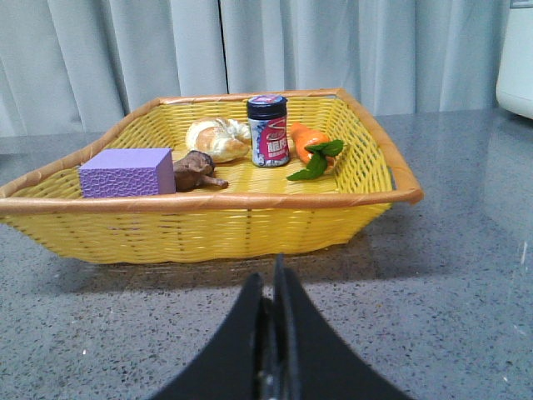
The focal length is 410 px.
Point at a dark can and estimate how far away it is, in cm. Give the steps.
Position in the image: (267, 108)
Endpoints: (266, 94), (270, 166)
Apparent size = √((270 - 266)² + (166 - 94)²) = 72 px
Physical size ≈ 8.5 cm
Depth = focal length · physical size / apparent size = 410 · 8.5 / 72 = 48.4 cm
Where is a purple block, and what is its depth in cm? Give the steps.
Position in the image: (117, 172)
Endpoints: (79, 174), (172, 169)
Apparent size = √((172 - 79)² + (174 - 169)²) = 93 px
Physical size ≈ 7.3 cm
Depth = focal length · physical size / apparent size = 410 · 7.3 / 93 = 32.2 cm
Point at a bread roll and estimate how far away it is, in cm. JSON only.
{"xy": [222, 137], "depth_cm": 50.3}
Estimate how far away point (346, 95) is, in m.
0.558
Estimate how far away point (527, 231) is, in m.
0.334
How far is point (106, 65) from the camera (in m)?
0.738
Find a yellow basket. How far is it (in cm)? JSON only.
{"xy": [267, 214], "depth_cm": 25.5}
